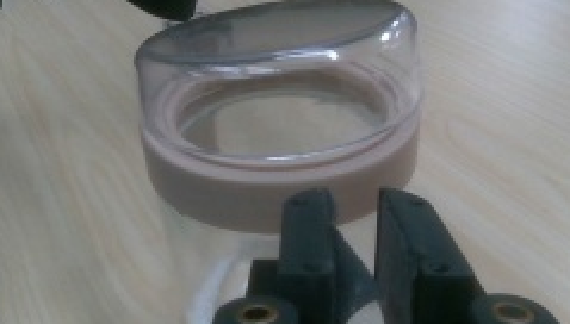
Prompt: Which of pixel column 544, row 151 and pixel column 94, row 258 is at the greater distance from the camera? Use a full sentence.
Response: Measured from the camera, the farther of pixel column 544, row 151 and pixel column 94, row 258 is pixel column 544, row 151.

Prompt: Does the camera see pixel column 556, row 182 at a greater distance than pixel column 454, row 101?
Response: No.

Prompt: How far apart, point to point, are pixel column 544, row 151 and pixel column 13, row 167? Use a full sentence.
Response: As the crow flies, pixel column 544, row 151 to pixel column 13, row 167 is 29.6 cm.

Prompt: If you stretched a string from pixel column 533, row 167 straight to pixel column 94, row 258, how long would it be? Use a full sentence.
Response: As the crow flies, pixel column 533, row 167 to pixel column 94, row 258 is 23.0 cm.

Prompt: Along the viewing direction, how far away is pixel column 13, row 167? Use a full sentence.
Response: The distance between the lens and pixel column 13, row 167 is 28.6 cm.

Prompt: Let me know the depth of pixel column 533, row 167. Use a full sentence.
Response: Pixel column 533, row 167 is at a depth of 28.0 cm.

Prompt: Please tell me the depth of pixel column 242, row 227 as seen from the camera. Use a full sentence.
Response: Relative to the camera, pixel column 242, row 227 sits at a depth of 12.6 cm.

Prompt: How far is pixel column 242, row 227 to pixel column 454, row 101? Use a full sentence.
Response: Measured in 3D, the distance from pixel column 242, row 227 to pixel column 454, row 101 is 25.1 cm.

